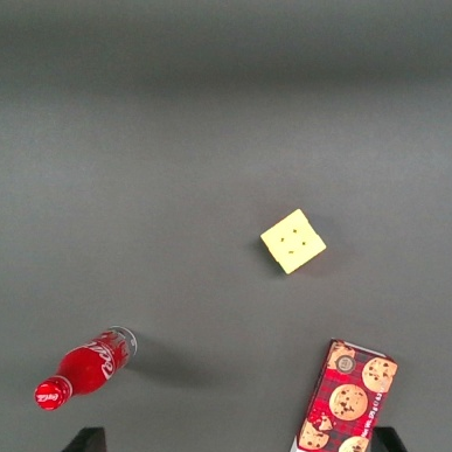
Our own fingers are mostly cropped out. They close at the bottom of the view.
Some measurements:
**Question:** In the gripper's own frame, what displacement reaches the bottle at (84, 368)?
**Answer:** 17.9 centimetres left, 7.9 centimetres down and 30.9 centimetres forward

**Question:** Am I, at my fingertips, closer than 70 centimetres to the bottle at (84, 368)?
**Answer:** yep

